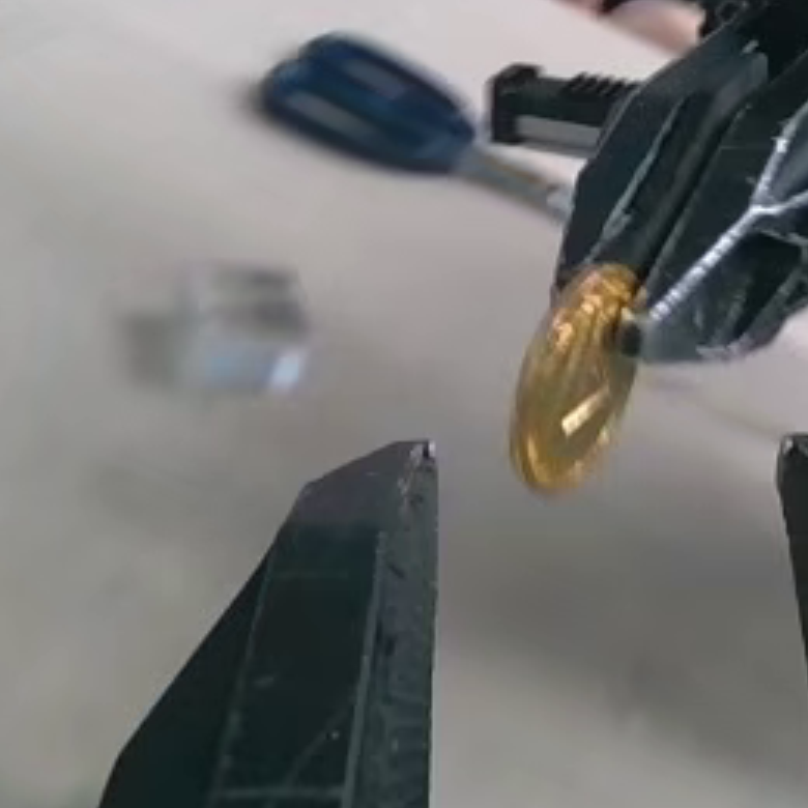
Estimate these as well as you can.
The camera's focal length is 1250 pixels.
The true length of the coin @ (579,374), not its pixel size, is 24mm.
